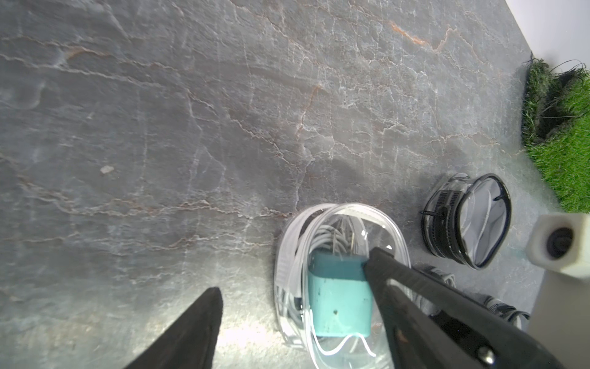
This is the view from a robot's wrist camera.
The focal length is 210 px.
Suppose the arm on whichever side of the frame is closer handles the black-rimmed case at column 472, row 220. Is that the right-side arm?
yes
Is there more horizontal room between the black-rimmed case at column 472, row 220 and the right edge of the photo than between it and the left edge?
no
